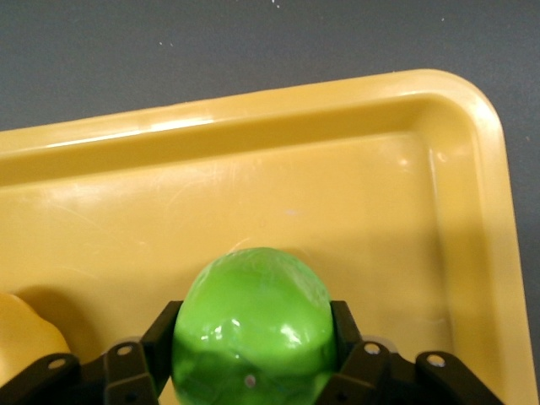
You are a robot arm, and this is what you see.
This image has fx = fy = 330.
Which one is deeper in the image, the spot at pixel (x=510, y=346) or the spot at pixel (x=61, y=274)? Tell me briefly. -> The spot at pixel (x=61, y=274), by depth.
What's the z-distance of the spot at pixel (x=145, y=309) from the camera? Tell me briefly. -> It's roughly 19 centimetres from the lens.
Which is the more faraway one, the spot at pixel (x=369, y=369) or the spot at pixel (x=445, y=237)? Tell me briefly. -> the spot at pixel (x=445, y=237)
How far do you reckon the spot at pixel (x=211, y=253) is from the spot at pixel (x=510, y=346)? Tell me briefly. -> Looks like 16 centimetres.
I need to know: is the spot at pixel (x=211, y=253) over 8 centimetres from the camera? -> yes
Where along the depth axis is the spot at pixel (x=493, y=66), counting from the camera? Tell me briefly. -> Estimated at 18 centimetres.
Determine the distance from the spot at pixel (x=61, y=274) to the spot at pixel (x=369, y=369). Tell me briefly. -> approx 18 centimetres
